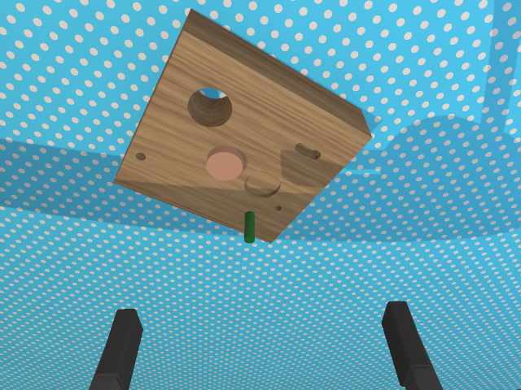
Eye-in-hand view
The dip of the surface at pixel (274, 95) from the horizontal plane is 0°.
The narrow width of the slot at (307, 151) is 8 mm.
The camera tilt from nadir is 43°.
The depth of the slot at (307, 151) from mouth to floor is 11 mm.
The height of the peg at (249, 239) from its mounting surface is 27 mm.
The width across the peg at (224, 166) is 25 mm.
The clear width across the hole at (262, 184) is 27 mm.
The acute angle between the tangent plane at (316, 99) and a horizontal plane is 90°.
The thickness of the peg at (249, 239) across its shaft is 8 mm.
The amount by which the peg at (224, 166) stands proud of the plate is 8 mm.
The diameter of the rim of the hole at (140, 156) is 7 mm.
